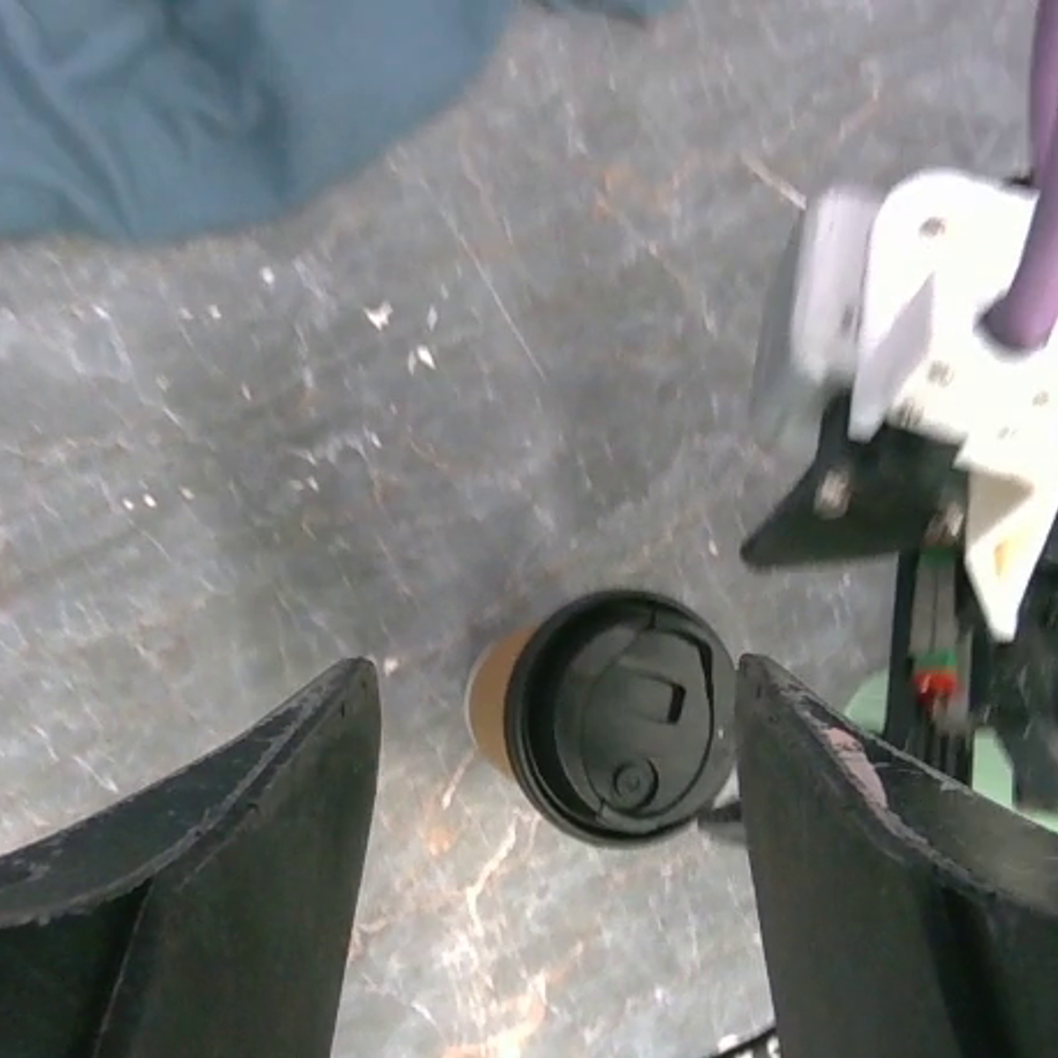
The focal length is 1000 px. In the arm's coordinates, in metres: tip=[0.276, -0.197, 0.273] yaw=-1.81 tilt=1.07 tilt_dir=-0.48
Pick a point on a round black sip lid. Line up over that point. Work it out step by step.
Round black sip lid: at (620, 682)
Where the gripper would land: (286, 692)
Error right in the picture ≈ 0.092 m
Error up in the picture ≈ 0.003 m
Picture right, in the arm's axes = (cos(yaw), sin(yaw)) = (cos(-1.81), sin(-1.81)) = (-0.237, -0.972)
Picture up, in the arm's axes = (-sin(yaw), cos(yaw)) = (0.972, -0.237)
Move = error right * picture right + error up * picture up = 0.092 * (-0.237, -0.972) + 0.003 * (0.972, -0.237) = (-0.019, -0.090) m
Goal = tip + move = (0.276, -0.197) + (-0.019, -0.090) = (0.257, -0.287) m
Distance to move = sqrt((-0.019)^2 + (-0.090)^2) = 0.092 m
Lined up before the move (within 0.02 m)? 0.092 >= 0.02, so no
